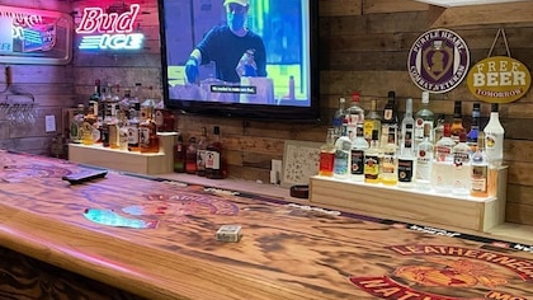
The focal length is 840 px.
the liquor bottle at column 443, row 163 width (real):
0.09 m
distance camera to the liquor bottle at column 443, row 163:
3.84 m
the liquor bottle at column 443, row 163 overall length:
0.32 m
